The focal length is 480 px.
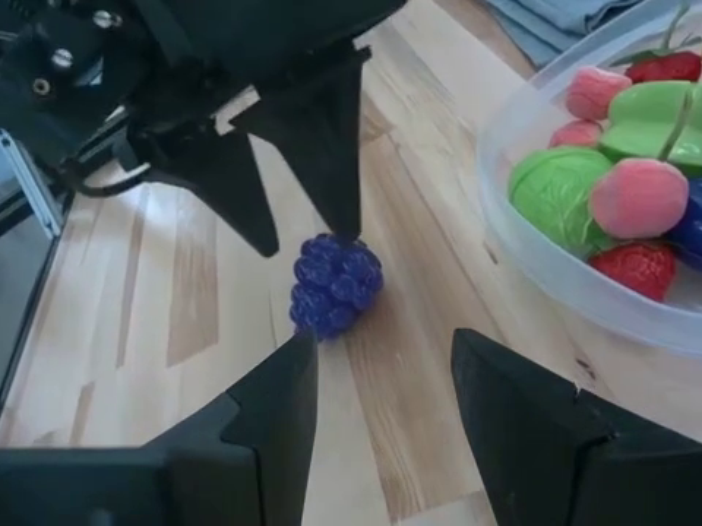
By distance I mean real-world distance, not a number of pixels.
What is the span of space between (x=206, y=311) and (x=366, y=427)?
165 millimetres

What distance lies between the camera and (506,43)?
0.365 m

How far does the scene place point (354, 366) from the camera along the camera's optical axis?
0.257 meters

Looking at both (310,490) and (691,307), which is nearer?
(691,307)

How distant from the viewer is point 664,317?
5.87 inches

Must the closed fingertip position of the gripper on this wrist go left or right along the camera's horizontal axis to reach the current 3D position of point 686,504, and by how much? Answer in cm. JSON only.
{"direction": "right", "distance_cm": 2.2}

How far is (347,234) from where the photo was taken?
8.25 inches

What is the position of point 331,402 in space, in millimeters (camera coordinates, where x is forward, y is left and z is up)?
(251, 11, -74)

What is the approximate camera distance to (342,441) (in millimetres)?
234

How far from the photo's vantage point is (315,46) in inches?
5.69

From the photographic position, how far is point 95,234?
52.0 centimetres

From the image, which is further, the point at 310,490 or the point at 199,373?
the point at 199,373

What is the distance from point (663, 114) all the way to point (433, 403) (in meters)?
0.160

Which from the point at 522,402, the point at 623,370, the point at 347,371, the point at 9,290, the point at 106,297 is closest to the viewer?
the point at 522,402

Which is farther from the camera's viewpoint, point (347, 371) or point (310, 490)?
point (347, 371)

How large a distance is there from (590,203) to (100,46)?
0.624 feet

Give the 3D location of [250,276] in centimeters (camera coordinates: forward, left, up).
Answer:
(34.5, 7.3, -1.0)

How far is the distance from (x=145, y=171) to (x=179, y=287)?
6.09 inches

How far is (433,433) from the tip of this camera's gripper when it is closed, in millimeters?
125

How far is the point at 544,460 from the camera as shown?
6.7cm

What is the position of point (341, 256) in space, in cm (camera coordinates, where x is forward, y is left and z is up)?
(24.9, 0.5, 0.3)

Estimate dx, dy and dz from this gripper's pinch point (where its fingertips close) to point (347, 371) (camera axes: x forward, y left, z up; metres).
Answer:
(0.148, 0.010, -0.040)

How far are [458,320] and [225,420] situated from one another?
0.194 metres

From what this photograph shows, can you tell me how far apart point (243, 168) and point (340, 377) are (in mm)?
127

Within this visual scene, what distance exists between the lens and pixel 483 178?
228 millimetres

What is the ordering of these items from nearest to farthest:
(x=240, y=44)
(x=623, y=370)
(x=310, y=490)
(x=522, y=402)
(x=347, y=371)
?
(x=522, y=402) → (x=240, y=44) → (x=623, y=370) → (x=310, y=490) → (x=347, y=371)

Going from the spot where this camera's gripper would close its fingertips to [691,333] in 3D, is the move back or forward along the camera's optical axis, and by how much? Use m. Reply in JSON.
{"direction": "forward", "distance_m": 0.038}
